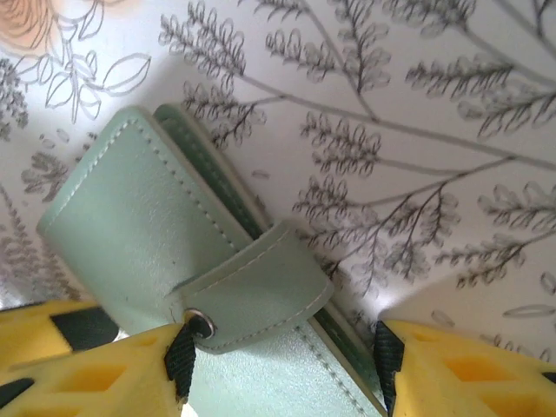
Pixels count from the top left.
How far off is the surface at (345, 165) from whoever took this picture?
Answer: Approx. 7.9cm.
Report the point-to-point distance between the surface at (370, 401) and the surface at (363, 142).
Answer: Approx. 6.8cm.
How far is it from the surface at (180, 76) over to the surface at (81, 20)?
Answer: Approx. 3.5cm.
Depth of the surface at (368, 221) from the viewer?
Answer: Approx. 8.2cm.
